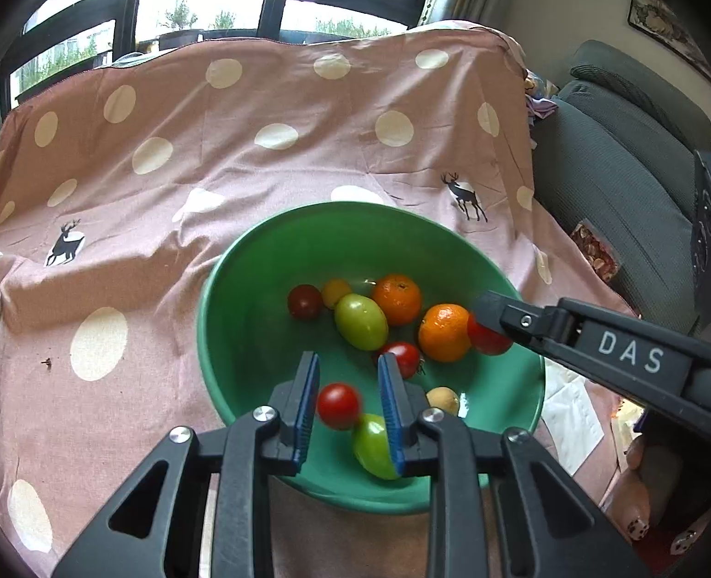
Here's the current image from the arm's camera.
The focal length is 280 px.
Operator: What's the distance from my viewpoint to pixel (x=123, y=211), in cm? Roughly is fine.
Robot: 25 cm
Operator: how far pixel (x=522, y=256) from pixel (x=331, y=111)
Give it in cm. Roughly is fine.
Robot: 39 cm
Operator: Compare the depth of pixel (x=522, y=256) and pixel (x=275, y=368). Which is farther?
Robot: pixel (x=522, y=256)
Operator: What's the range from the camera to pixel (x=315, y=267), in cm? Roughly is fine.
Robot: 22 cm
